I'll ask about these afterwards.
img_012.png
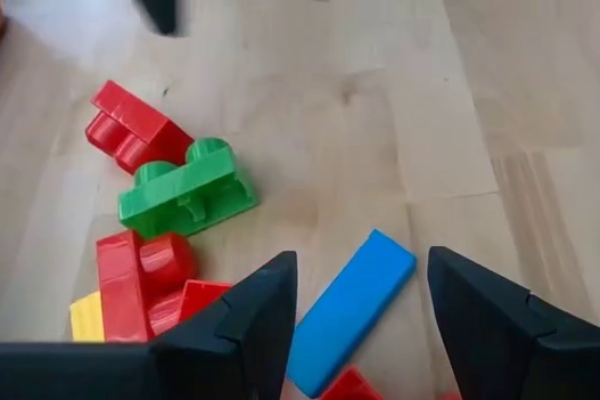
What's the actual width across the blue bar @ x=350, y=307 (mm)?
26 mm
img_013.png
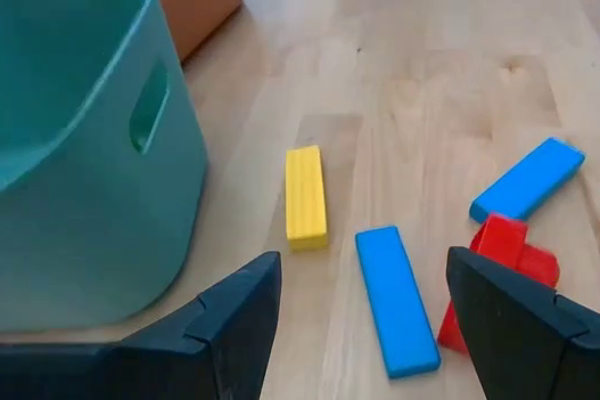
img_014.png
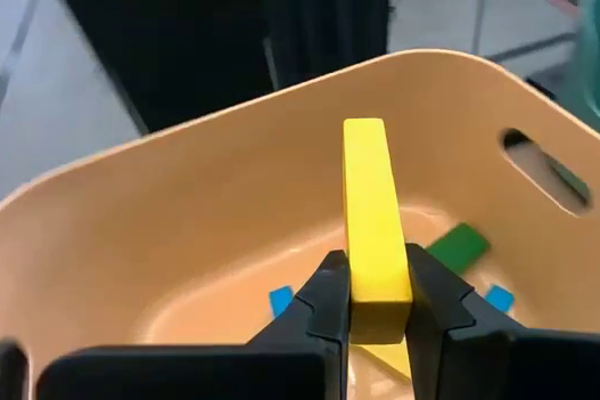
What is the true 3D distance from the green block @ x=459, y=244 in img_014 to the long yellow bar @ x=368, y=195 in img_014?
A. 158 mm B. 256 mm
A.
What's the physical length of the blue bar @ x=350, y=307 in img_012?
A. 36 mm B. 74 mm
B.
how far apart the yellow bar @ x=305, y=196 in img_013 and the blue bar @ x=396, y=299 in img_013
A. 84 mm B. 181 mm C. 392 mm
A.
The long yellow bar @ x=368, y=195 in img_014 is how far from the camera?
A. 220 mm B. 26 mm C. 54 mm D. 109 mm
D.
